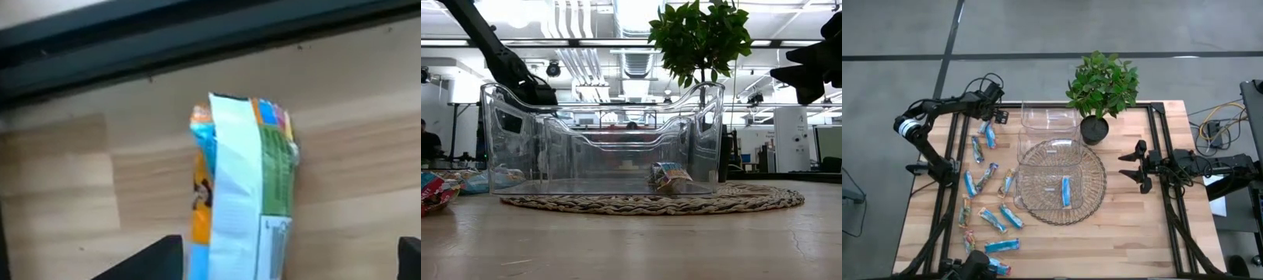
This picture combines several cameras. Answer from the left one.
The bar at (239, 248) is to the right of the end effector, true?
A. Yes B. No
B. No
